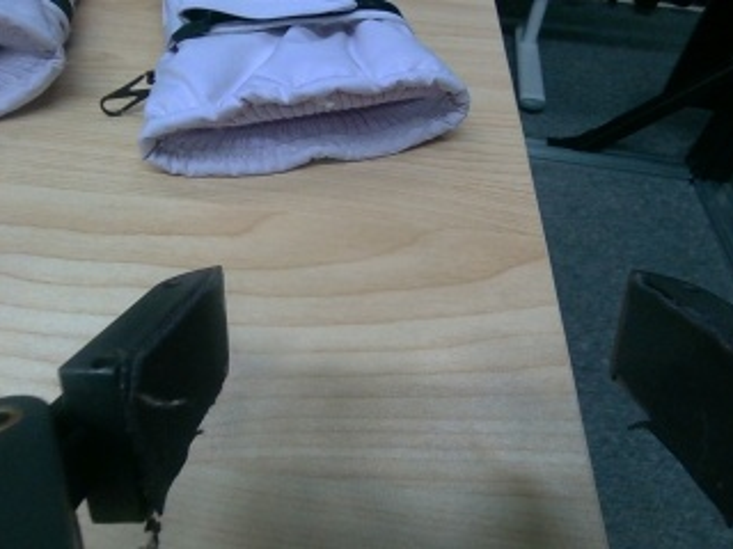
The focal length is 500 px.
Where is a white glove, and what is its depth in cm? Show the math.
Location: (292, 85)
Endpoints: (154, 88), (463, 88)
Size in pixels = 463 - 154 = 309 px
Real size ~ 10.9 cm
Distance = focal length * real size / size in pixels = 500 * 10.9 / 309 = 17.6 cm
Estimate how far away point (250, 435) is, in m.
0.12
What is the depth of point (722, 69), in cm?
105.9
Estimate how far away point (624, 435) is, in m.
0.78
